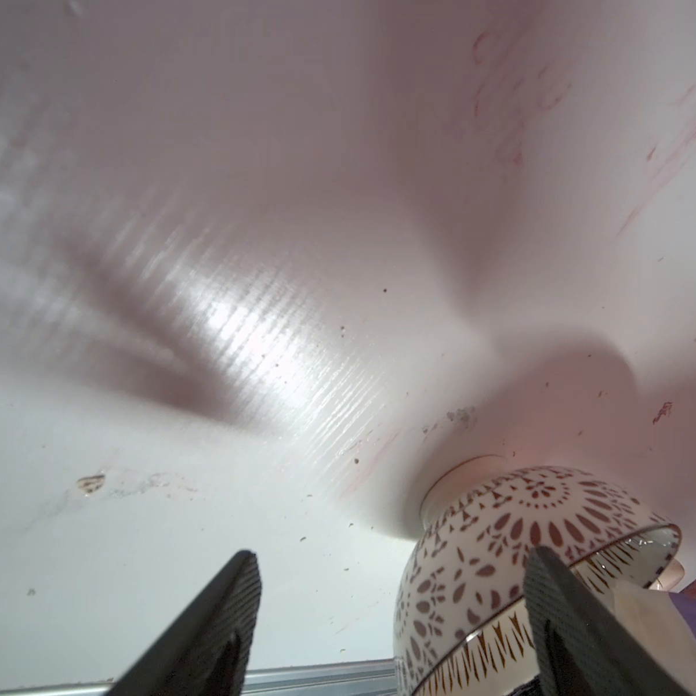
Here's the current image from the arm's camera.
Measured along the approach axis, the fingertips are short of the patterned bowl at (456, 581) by 11 mm.
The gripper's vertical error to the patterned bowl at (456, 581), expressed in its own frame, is 22 mm down.
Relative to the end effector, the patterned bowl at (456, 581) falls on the right.
